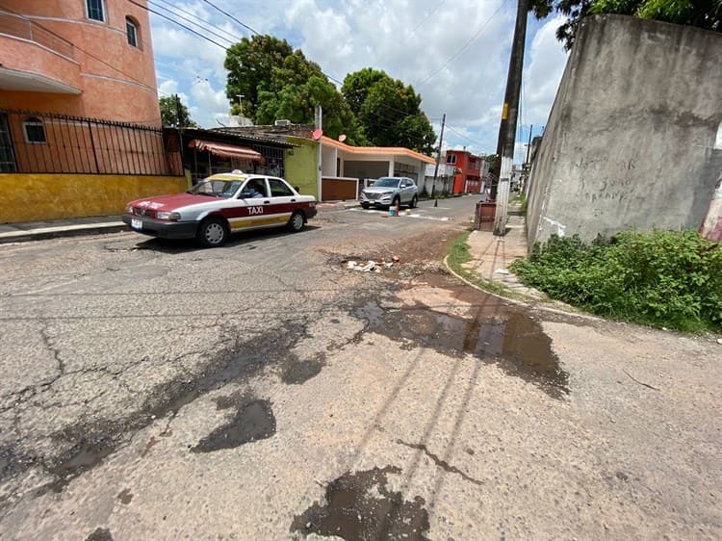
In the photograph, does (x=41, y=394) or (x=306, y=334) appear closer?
(x=41, y=394)

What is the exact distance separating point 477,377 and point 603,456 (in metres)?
0.99

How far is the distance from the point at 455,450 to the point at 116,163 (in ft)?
43.5

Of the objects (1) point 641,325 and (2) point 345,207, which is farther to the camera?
(2) point 345,207

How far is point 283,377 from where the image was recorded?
2770 millimetres

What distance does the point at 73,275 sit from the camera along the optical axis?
495cm

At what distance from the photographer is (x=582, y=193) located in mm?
5758

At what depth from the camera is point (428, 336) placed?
3.64m

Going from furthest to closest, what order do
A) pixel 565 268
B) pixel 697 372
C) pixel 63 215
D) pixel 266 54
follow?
pixel 266 54 > pixel 63 215 > pixel 565 268 > pixel 697 372

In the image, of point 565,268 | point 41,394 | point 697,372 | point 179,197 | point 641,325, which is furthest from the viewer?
point 179,197

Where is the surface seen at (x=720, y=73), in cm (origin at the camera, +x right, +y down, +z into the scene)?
(553, -303, 504)

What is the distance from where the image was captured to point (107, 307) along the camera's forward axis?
391 cm

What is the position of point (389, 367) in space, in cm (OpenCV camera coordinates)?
(26, 89, 300)

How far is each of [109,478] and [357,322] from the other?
101 inches

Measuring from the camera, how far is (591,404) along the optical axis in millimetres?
2627

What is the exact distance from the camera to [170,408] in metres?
2.36

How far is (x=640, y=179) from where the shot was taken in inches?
217

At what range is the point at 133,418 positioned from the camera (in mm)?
2248

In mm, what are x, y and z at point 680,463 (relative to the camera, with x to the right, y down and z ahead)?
(2030, 1228, 2086)

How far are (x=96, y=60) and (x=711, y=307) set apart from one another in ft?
54.6

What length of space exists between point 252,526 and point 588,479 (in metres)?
1.91

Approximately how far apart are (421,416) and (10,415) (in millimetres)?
2809

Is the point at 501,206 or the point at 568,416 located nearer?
the point at 568,416
